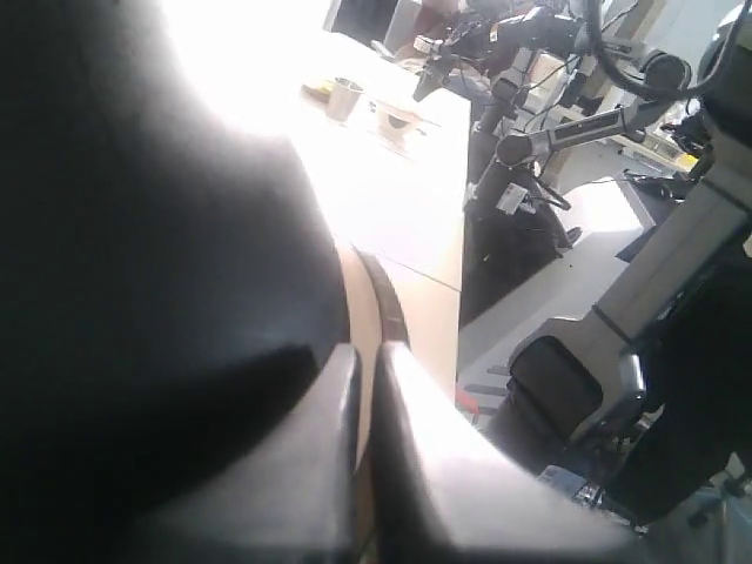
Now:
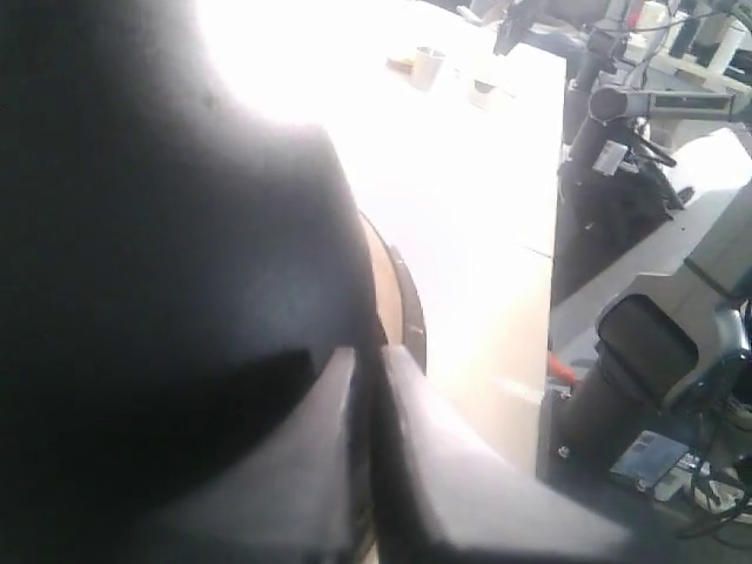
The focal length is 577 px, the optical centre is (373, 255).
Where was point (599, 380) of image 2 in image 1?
[511, 416]
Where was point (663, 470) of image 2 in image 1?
hidden
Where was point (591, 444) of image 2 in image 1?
hidden
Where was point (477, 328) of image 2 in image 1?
hidden
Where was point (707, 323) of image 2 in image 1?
[612, 367]
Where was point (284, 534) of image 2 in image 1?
on the gripper
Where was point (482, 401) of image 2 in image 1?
hidden
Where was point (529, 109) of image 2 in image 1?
[438, 147]
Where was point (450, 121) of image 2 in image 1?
[365, 152]
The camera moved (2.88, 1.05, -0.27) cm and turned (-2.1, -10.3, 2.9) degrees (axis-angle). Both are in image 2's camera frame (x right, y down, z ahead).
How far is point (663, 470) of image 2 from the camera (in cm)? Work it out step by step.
Match in image 1: hidden, so can't triangulate
Estimated depth ~ 49.0 cm
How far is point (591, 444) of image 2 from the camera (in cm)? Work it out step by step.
Match in image 1: hidden, so can't triangulate
Estimated depth ~ 51.0 cm
